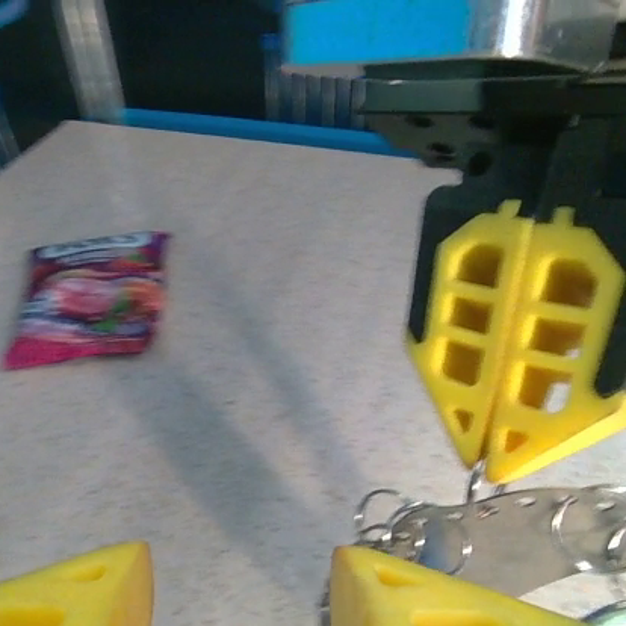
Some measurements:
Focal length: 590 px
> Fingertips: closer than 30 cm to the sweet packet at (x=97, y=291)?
no
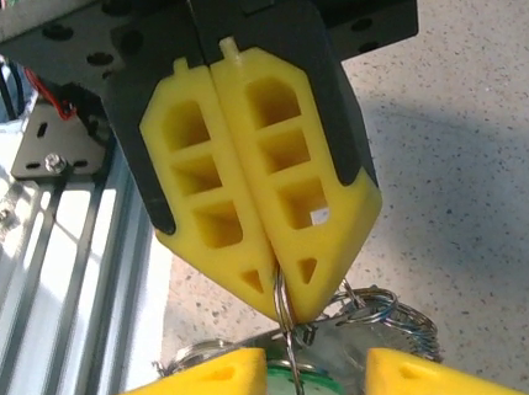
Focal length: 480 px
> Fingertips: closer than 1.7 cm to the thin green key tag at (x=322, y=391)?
no
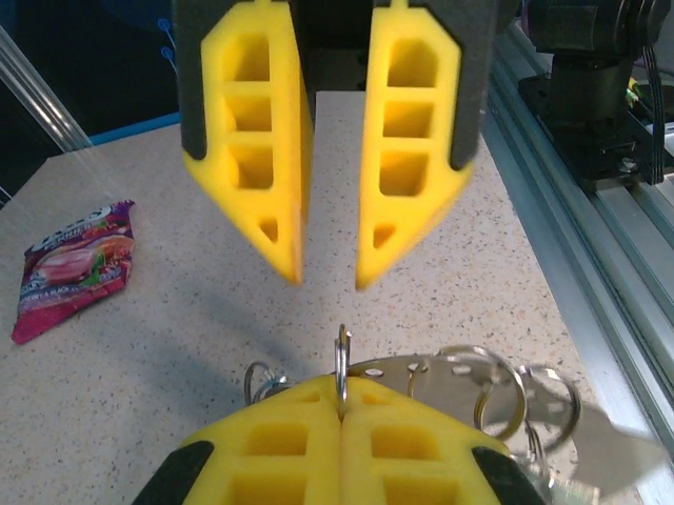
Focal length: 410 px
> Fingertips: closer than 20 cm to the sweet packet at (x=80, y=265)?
no
